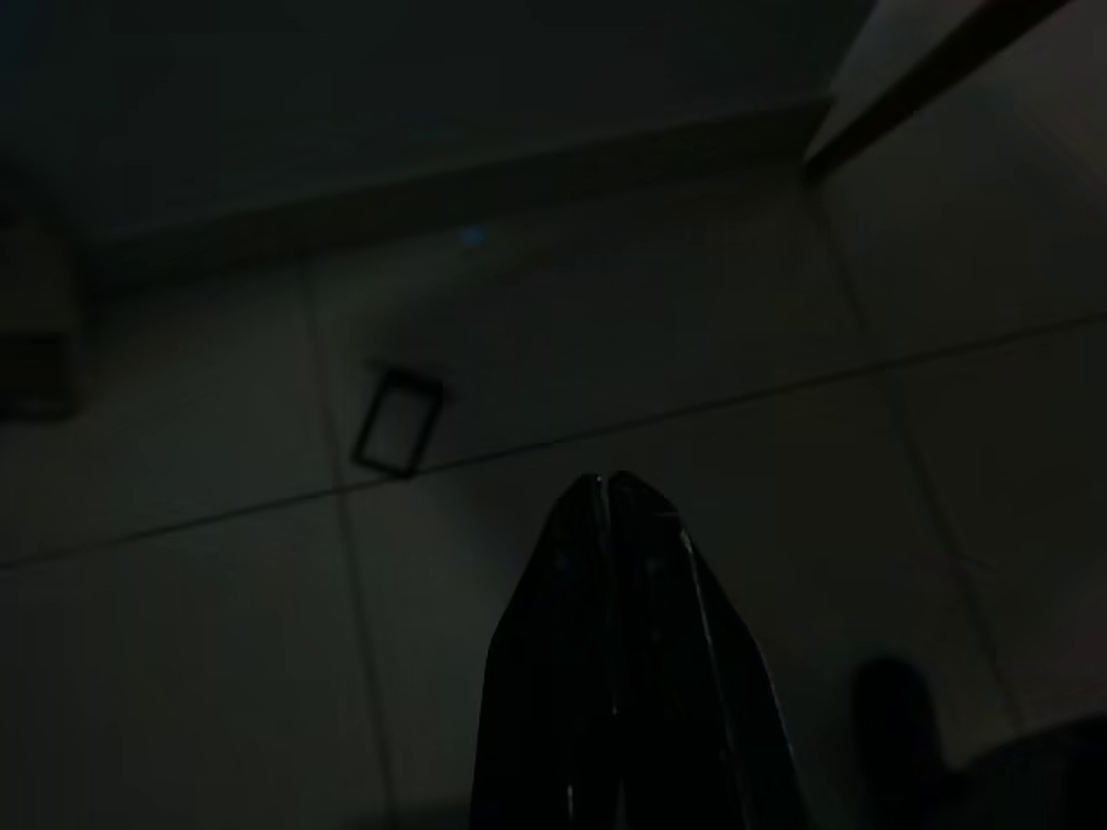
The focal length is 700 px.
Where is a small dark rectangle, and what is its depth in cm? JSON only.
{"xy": [409, 389], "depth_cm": 73.4}
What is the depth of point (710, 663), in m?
0.070
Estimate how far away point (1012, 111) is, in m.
0.877
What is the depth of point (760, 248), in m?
0.812
